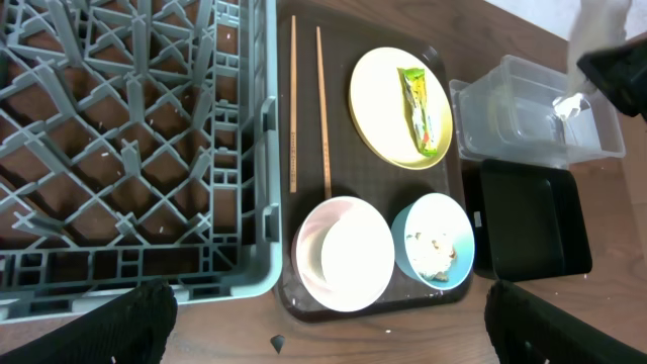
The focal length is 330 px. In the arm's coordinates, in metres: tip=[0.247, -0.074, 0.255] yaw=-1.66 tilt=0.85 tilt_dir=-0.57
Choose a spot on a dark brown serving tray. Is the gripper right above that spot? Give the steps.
Dark brown serving tray: pixel (389, 186)
Where the gripper would land: (206, 280)
Error right in the picture ≈ 0.237 m
Error up in the picture ≈ 0.124 m
Picture right, in the arm's axes = (cos(yaw), sin(yaw)) = (cos(-1.66), sin(-1.66)) = (-0.089, -0.996)
Picture up, in the arm's axes = (-sin(yaw), cos(yaw)) = (0.996, -0.089)
Move = error right * picture right + error up * picture up = 0.237 * (-0.089, -0.996) + 0.124 * (0.996, -0.089) = (0.102, -0.247) m
Goal = tip + move = (0.247, -0.074) + (0.102, -0.247) = (0.349, -0.321) m
Length of the move = sqrt(0.102^2 + (-0.247)^2) = 0.267 m
Lined up (within 0.02 m)? 0.267 >= 0.02, so no
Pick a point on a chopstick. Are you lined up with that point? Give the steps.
Chopstick: pixel (319, 54)
Where the gripper would land: (206, 280)
Error right in the picture ≈ 0.123 m
Error up in the picture ≈ 0.291 m
Picture right, in the arm's axes = (cos(yaw), sin(yaw)) = (cos(-1.66), sin(-1.66)) = (-0.089, -0.996)
Picture up, in the arm's axes = (-sin(yaw), cos(yaw)) = (0.996, -0.089)
Move = error right * picture right + error up * picture up = 0.123 * (-0.089, -0.996) + 0.291 * (0.996, -0.089) = (0.279, -0.148) m
Goal = tip + move = (0.247, -0.074) + (0.279, -0.148) = (0.526, -0.222) m
Length of the move = sqrt(0.279^2 + (-0.148)^2) = 0.316 m
Lined up (within 0.02 m)? 0.316 >= 0.02, so no
